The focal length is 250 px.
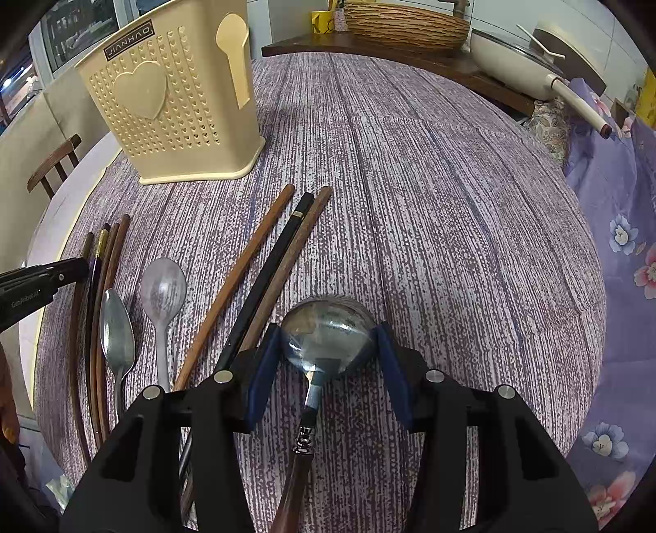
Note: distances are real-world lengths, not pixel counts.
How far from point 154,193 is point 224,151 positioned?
0.290 ft

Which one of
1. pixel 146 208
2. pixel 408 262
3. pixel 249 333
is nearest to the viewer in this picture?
pixel 249 333

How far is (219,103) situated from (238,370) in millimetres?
159

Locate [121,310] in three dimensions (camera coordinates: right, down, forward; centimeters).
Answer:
(-12.8, 2.8, 11.5)

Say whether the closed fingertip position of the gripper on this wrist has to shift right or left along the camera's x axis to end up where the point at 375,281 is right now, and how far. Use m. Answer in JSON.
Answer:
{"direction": "right", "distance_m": 0.025}

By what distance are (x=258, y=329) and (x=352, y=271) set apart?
0.06 meters

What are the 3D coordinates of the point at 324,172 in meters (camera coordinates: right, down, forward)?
(-0.004, -0.073, 0.190)

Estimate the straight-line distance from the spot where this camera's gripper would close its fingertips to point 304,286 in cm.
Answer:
3.1

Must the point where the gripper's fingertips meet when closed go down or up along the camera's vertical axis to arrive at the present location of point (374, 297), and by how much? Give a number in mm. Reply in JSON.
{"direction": "up", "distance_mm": 19}

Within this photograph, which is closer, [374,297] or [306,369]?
[306,369]

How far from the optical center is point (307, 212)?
6.44 inches

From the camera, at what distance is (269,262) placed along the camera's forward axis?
0.14 meters

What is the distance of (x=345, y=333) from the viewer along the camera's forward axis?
105 millimetres

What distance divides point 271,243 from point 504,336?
0.514ft

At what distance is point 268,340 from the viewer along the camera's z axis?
0.10 meters

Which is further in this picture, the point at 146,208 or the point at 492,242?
the point at 146,208

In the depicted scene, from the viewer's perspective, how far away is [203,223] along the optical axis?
16.7 centimetres

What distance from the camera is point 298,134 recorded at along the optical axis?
22.0cm

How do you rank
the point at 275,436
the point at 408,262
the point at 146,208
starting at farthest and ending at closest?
the point at 146,208, the point at 408,262, the point at 275,436

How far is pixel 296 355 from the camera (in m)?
0.10

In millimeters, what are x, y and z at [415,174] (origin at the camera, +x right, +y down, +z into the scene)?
(71, -73, 189)

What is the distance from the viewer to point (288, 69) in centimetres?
34.4

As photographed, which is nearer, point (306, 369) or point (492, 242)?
point (306, 369)

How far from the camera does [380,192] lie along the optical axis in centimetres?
17.8

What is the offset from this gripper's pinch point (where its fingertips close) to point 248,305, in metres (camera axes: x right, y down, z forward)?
(-0.044, -0.015, 0.001)

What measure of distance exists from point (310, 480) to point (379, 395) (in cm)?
5.7

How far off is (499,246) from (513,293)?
0.04m
